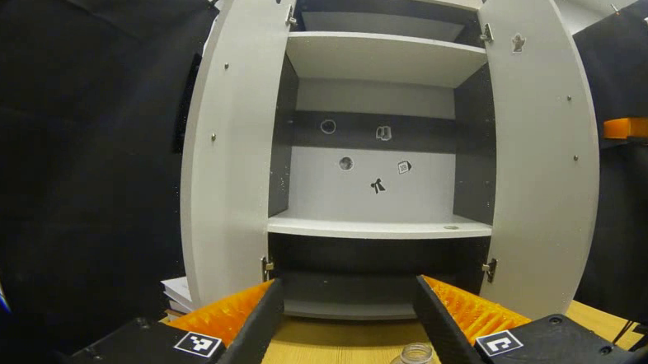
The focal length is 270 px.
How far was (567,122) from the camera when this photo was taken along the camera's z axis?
23.6 centimetres

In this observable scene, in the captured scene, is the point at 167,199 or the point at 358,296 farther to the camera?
the point at 167,199

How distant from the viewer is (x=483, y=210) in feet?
1.657

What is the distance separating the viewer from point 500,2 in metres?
0.326

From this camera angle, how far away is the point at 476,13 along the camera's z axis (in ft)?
1.458

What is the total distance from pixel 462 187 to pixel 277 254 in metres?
0.508

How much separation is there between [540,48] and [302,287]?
74.5 cm

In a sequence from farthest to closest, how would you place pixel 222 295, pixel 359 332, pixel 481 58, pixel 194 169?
pixel 359 332 → pixel 481 58 → pixel 222 295 → pixel 194 169

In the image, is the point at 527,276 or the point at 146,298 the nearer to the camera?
the point at 527,276

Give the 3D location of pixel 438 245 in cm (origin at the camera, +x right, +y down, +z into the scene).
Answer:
(32.6, 21.4, 69.6)

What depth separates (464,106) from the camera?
24.19 inches

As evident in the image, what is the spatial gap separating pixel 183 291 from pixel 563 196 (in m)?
0.756

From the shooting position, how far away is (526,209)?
34.1 centimetres

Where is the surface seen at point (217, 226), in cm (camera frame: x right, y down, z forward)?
(-12.0, 5.7, 27.6)

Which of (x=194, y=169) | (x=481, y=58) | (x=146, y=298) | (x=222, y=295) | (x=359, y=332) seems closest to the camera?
(x=194, y=169)

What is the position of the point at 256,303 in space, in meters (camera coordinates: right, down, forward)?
(-0.036, 0.072, 0.122)

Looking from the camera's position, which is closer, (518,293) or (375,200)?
(518,293)

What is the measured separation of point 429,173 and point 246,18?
0.630 meters

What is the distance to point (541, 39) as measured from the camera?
250mm

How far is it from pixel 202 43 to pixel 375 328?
1.449m

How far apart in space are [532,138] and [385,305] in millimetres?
472

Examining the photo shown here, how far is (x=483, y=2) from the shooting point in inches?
16.54

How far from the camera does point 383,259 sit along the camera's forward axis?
0.709 meters
